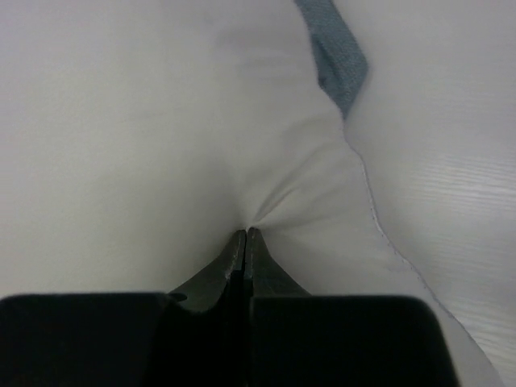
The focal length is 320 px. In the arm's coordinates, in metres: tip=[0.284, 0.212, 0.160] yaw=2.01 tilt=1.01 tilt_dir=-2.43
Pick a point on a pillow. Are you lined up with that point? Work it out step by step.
Pillow: at (144, 122)
Where the gripper would land, going straight down: (315, 229)
Offset right in the image ≈ -0.104 m
Offset up in the image ≈ 0.082 m
Image right, in the arm's axes = (cos(yaw), sin(yaw)) = (cos(2.01), sin(2.01)) = (-0.425, 0.905)
Image up, in the arm's axes = (-sin(yaw), cos(yaw)) = (-0.905, -0.425)
Move = offset right · image right + offset up · image up = -0.104 · (-0.425, 0.905) + 0.082 · (-0.905, -0.425) = (-0.030, -0.129) m
New position = tip + move = (0.284, 0.212) + (-0.030, -0.129) = (0.254, 0.083) m
Distance to move = √((-0.030)² + (-0.129)²) = 0.132 m
Lined up (within 0.02 m)? 0.132 ≥ 0.02, so no
